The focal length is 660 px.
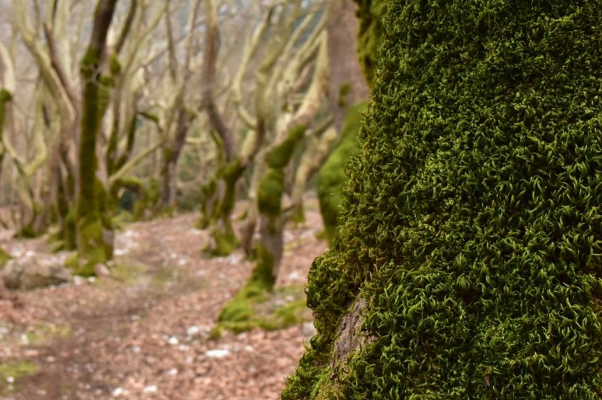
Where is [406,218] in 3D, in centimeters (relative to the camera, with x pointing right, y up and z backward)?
(22, -4, -142)

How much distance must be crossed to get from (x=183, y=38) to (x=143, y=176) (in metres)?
11.9

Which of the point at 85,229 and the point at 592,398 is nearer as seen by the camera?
the point at 592,398

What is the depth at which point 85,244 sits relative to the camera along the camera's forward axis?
12007mm

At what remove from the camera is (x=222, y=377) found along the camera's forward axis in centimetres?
618

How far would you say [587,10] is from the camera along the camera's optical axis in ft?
4.33

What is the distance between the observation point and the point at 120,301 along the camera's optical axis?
1027 centimetres

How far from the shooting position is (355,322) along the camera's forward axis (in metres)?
1.50

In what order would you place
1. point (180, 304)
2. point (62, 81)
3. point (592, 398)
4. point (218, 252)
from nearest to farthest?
point (592, 398), point (180, 304), point (62, 81), point (218, 252)

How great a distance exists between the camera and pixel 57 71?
1193 centimetres

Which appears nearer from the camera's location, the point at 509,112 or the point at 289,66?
the point at 509,112

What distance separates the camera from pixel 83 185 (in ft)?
39.7

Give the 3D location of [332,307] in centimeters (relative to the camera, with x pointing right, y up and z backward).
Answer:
(7, -26, -160)

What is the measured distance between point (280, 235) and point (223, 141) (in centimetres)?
784

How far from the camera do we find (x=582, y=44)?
132cm

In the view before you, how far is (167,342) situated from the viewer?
7.72 m

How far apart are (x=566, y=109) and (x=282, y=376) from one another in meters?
4.84

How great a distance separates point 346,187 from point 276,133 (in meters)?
16.3

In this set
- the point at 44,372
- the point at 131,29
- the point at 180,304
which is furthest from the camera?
the point at 131,29

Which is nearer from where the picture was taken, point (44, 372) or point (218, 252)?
point (44, 372)

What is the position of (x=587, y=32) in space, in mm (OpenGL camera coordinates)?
(521, 307, -1316)

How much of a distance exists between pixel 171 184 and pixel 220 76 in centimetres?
458

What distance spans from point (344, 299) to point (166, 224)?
20.9 meters
